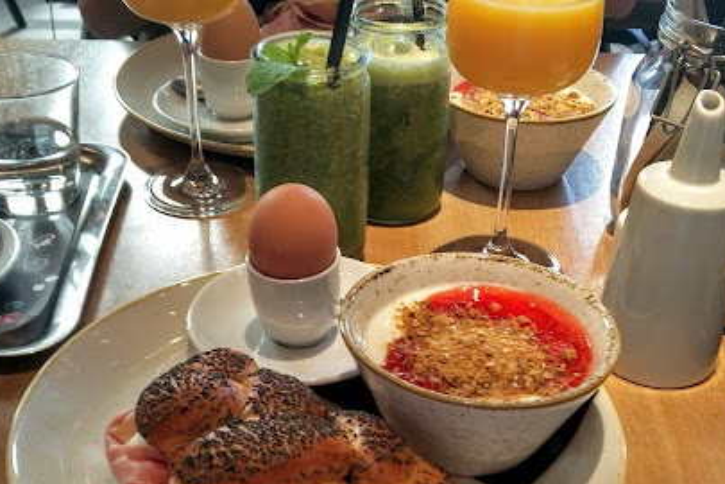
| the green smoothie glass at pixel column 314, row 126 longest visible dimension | 0.132 metres |
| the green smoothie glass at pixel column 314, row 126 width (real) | 0.068 metres |
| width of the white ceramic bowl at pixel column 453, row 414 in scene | 0.120 metres |
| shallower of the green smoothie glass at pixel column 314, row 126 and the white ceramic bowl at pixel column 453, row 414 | the white ceramic bowl |
